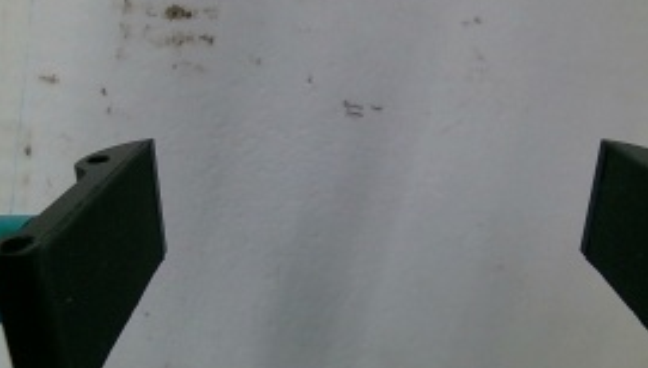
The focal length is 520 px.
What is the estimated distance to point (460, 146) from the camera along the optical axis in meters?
0.21

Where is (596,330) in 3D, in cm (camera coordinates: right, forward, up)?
(11.6, 22.3, -6.2)

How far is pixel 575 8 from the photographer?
200 millimetres

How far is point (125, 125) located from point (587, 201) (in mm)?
193

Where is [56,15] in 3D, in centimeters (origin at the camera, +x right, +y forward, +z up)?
(-10.9, 20.7, 6.9)

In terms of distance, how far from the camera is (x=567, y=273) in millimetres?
219

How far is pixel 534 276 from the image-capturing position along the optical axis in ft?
0.72

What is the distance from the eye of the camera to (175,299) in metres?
0.23

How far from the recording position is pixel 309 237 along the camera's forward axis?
0.719ft

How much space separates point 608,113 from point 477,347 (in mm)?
112

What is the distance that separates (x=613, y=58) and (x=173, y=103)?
0.18 m

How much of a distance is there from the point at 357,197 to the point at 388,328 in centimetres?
5.9

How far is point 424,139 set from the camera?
21.1 centimetres

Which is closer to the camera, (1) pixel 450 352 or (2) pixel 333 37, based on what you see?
(2) pixel 333 37

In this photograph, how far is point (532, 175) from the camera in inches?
8.35

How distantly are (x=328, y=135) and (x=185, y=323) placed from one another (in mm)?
102

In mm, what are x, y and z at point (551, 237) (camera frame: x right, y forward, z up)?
(95, 216, -22)

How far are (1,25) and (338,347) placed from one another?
0.637 feet

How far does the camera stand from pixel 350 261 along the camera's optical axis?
0.723 ft
